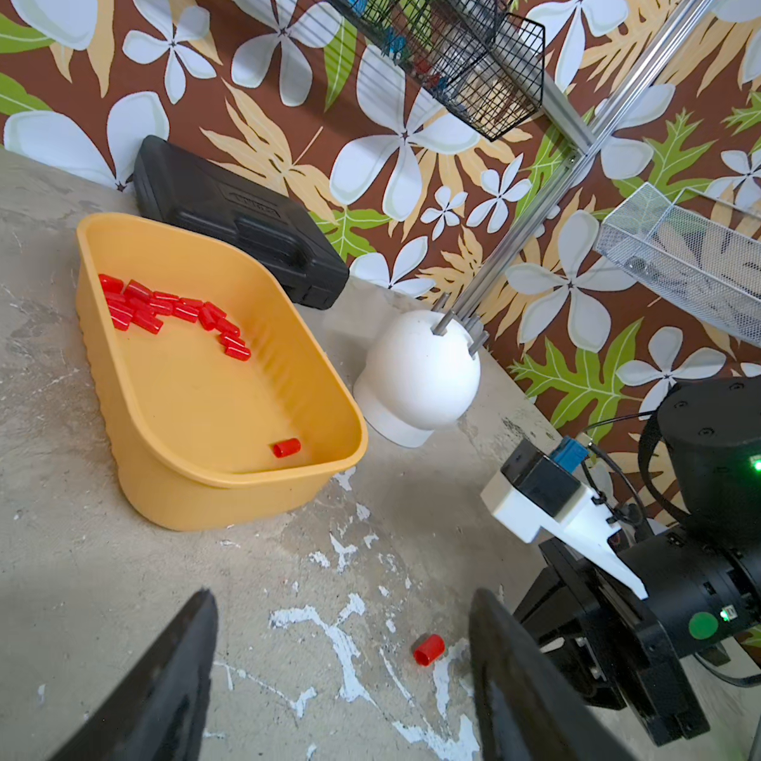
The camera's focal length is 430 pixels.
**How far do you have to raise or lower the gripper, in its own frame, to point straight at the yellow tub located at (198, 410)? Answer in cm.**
7.9 centimetres down

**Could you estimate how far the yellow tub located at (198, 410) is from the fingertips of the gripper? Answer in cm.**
25.1 centimetres

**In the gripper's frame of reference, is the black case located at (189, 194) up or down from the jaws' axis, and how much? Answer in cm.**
4.4 centimetres up

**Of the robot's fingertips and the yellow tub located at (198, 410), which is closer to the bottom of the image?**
the robot's fingertips

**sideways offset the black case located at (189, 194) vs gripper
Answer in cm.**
16.2 centimetres left

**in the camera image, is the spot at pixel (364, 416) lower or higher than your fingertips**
higher

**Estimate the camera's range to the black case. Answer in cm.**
43.6 centimetres

